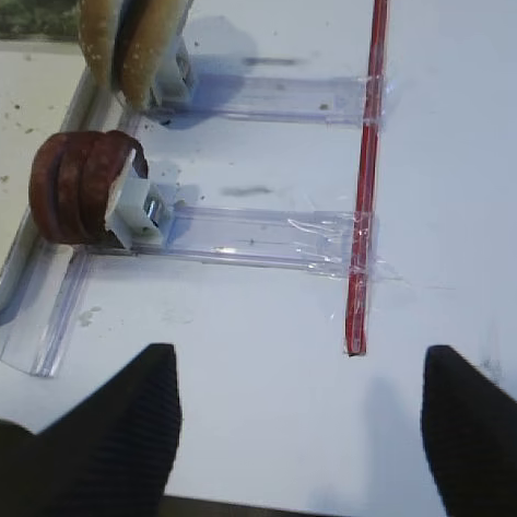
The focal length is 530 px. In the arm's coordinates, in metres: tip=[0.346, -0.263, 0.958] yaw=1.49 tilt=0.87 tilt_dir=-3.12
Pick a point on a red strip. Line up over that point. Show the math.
Red strip: pixel (357, 295)
Where the gripper would land: (337, 459)
Error right in the picture ≈ 0.014 m
Error up in the picture ≈ 0.084 m
Picture right, in the arm's axes = (cos(yaw), sin(yaw)) = (cos(1.49), sin(1.49)) = (0.081, 0.997)
Picture up, in the arm's axes = (-sin(yaw), cos(yaw)) = (-0.997, 0.081)
Move = error right × picture right + error up × picture up = 0.014 × (0.081, 0.997) + 0.084 × (-0.997, 0.081) = (-0.083, 0.021) m
Goal = tip + move = (0.346, -0.263) + (-0.083, 0.021) = (0.263, -0.242) m
Distance to move = √((-0.083)² + 0.021²) = 0.086 m
Lined up to begin with (within 0.02 m)? 0.086 ≥ 0.02, so no
